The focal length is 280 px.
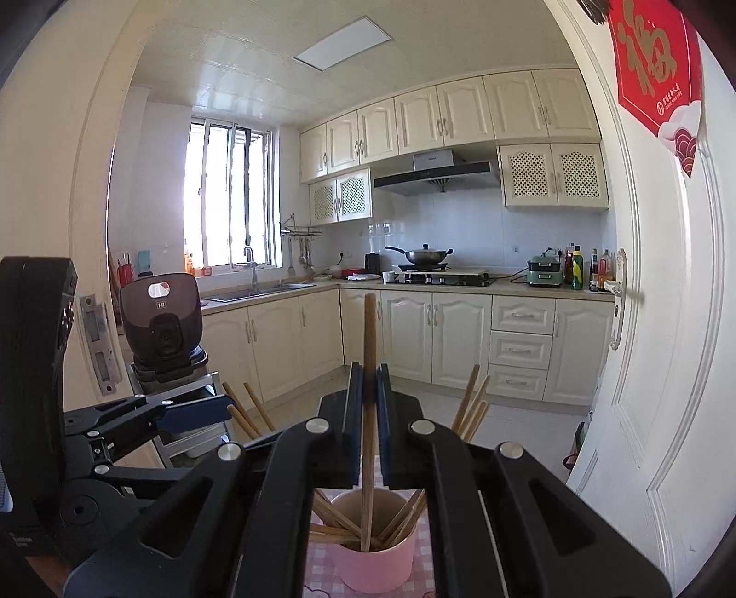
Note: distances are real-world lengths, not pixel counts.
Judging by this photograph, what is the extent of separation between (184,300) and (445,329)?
1.535 meters

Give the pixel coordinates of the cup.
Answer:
[373,571]

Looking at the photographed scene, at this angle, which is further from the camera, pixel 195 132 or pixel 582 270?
pixel 195 132

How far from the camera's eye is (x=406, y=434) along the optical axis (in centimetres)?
7.8

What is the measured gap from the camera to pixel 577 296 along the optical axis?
1.276 metres

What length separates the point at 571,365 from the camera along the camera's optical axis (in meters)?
1.336

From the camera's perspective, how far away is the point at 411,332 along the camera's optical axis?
6.465ft

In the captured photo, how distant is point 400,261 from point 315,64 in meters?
1.773

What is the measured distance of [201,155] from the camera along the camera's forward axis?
1806 millimetres

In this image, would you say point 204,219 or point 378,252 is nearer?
point 204,219

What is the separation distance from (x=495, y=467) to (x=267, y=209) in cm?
268.7

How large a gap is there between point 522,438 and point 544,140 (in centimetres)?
182.2

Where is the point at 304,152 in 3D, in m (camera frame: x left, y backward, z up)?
(0.614, -2.502, 1.455)

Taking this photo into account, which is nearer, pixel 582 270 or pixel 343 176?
pixel 582 270

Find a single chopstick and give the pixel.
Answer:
(368, 359)

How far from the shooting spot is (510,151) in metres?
1.550

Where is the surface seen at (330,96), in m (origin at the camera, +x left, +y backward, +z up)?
(0.299, -1.874, 1.652)

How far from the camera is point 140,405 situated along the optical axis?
132mm

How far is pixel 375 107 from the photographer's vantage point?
196.2 centimetres
